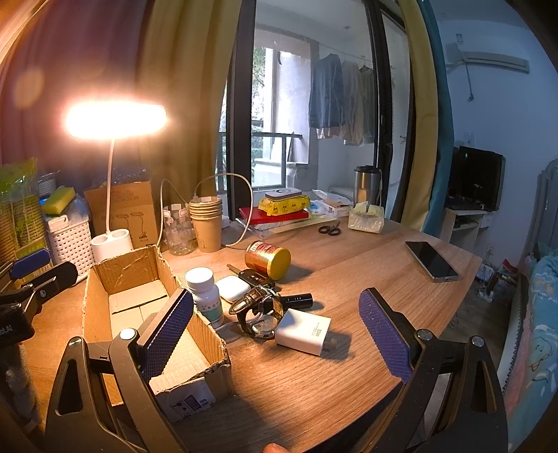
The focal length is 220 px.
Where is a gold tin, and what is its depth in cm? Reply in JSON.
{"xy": [268, 259], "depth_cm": 34.5}
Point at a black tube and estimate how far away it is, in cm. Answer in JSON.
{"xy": [298, 299], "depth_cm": 28.9}
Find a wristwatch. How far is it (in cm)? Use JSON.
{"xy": [261, 315], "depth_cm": 26.4}
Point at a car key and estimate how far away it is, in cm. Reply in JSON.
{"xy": [253, 277], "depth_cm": 34.8}
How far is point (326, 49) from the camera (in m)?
1.494
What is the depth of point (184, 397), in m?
0.115
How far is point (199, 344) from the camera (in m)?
0.213
